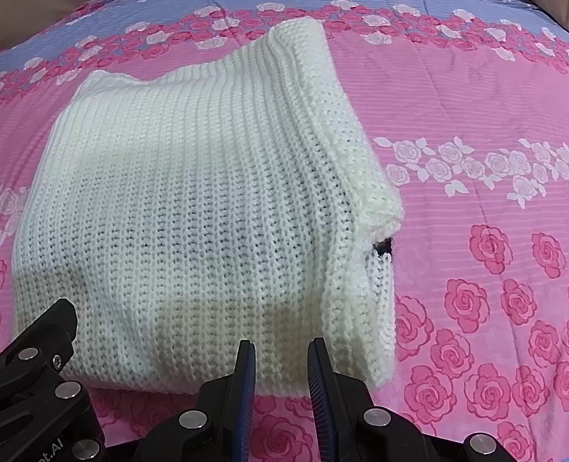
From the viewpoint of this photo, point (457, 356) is 18.2 centimeters away.
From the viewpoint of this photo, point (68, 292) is 15.6 centimeters away.
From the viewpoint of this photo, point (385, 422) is 7.0 centimeters away.
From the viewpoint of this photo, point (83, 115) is 20.2 centimeters away.
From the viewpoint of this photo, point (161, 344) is 14.3 centimeters away.
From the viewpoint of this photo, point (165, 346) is 14.2 centimeters away.
